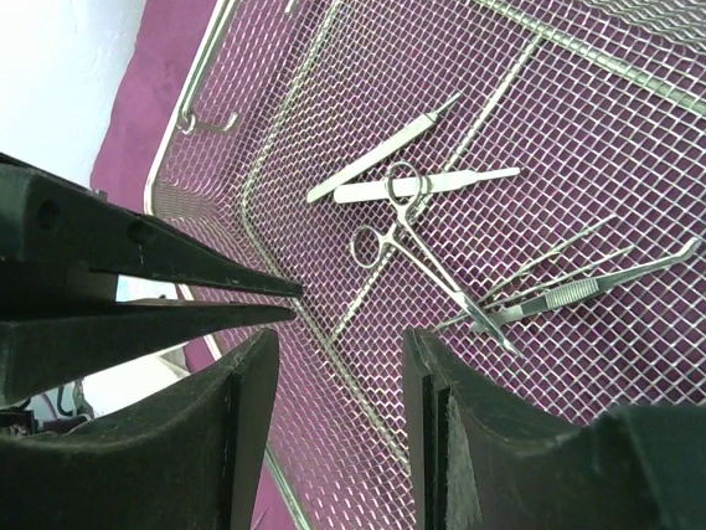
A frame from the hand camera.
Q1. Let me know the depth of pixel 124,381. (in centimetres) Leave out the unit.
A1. 43.7

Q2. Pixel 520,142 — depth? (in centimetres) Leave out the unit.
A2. 22.7

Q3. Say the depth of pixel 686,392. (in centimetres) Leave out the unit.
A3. 17.3

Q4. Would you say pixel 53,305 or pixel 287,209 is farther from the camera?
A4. pixel 287,209

